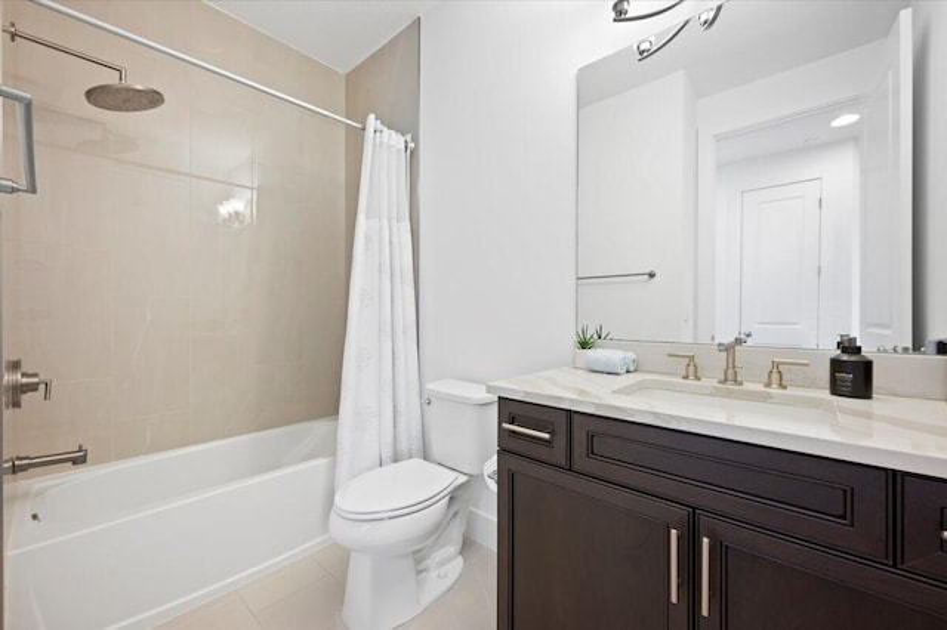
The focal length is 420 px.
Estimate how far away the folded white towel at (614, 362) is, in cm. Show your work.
Endpoints: (585, 360), (637, 364)
True size ≈ 18.4 cm
Apparent size = sqrt((637 - 585)^2 + (364 - 360)^2) = 52 px
Depth = focal length * true size / apparent size = 420 * 18.4 / 52 = 148.6 cm
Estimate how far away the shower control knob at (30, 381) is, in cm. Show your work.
Endpoints: (19, 359), (19, 408)
True size ≈ 14.0 cm
Apparent size = 408 - 359 = 49 px
Depth = focal length * true size / apparent size = 420 * 14.0 / 49 = 120.0 cm
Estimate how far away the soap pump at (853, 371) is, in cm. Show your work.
Endpoints: (848, 335), (848, 398)
True size ≈ 15.7 cm
Apparent size = 398 - 335 = 63 px
Depth = focal length * true size / apparent size = 420 * 15.7 / 63 = 104.7 cm
